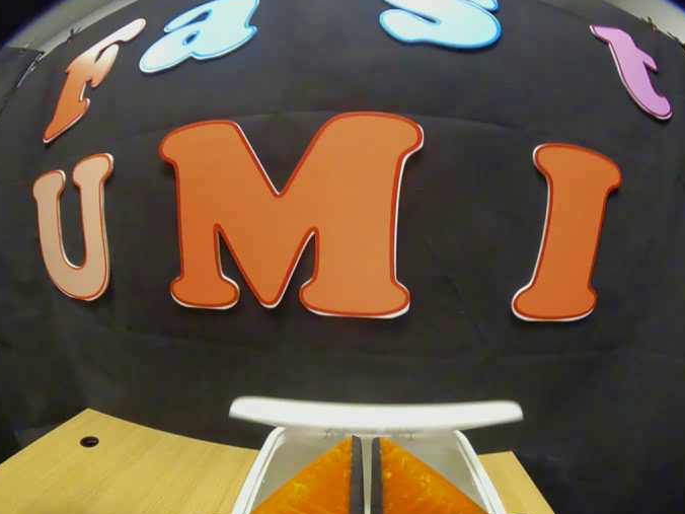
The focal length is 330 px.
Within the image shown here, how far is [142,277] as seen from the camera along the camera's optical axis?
0.425 metres

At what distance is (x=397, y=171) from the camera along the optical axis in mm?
370

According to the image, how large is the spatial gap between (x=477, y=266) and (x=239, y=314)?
1.052ft

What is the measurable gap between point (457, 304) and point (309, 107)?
0.341 meters

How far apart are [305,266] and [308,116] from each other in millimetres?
216

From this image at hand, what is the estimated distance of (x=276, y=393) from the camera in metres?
0.439

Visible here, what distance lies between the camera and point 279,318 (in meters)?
0.415

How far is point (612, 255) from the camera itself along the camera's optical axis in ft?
1.170

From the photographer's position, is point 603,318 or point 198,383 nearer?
point 603,318

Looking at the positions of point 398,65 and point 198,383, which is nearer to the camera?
point 398,65

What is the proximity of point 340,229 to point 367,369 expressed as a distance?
0.216 meters

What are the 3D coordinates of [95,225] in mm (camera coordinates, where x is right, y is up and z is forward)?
(-401, 76, 416)

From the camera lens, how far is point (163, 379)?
459 millimetres

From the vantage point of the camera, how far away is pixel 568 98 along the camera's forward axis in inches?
13.23

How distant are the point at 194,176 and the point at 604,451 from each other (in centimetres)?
89.8

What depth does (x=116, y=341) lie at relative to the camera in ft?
1.493

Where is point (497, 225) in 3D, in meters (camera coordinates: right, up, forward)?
(0.190, 0.050, 0.371)

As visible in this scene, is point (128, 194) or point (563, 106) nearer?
point (563, 106)

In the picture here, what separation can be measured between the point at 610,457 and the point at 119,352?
977mm

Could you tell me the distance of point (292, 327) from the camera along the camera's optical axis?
1.362 feet

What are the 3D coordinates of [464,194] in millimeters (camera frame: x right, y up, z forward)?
(146, 90, 370)
